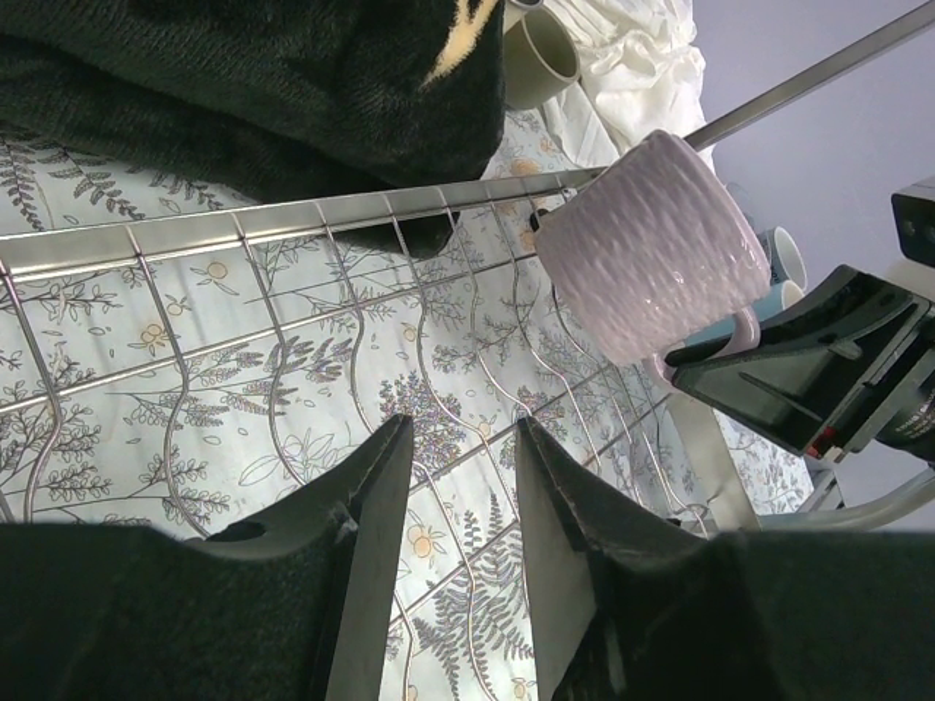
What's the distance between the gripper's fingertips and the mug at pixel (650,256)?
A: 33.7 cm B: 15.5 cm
B
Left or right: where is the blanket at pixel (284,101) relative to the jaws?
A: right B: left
B
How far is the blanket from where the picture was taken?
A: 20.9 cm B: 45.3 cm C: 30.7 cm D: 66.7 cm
A
